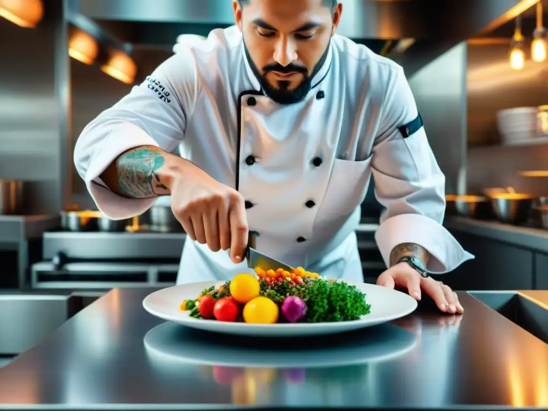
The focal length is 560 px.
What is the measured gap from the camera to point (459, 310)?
1054 millimetres

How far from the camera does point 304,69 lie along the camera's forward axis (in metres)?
1.31

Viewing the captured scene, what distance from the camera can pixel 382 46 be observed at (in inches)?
133

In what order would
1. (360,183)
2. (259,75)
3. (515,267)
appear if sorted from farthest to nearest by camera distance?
(515,267), (360,183), (259,75)

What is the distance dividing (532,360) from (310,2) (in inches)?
33.2

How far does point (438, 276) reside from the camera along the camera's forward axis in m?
3.13

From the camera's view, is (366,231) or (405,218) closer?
(405,218)

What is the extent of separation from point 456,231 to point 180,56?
2.19 metres

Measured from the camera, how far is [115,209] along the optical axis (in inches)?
49.5

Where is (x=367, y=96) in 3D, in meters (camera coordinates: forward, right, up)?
(1.57, 0.26, 0.30)

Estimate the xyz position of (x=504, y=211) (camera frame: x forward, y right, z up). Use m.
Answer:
(2.89, 1.18, -0.03)

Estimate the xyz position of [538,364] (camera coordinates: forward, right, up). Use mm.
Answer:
(730, 342, -206)

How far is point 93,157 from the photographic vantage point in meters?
1.22

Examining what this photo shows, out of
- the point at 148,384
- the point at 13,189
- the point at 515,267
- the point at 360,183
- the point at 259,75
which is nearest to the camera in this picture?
the point at 148,384

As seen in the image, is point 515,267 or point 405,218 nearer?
point 405,218

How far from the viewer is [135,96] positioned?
1.45 m

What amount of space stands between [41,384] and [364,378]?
0.38 metres

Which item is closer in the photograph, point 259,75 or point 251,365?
point 251,365

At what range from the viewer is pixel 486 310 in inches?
41.8

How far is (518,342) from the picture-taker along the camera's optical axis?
0.83 metres

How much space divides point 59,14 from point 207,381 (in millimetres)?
3199

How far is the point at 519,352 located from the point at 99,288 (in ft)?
7.86

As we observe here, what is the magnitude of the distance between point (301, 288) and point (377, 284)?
1.10ft
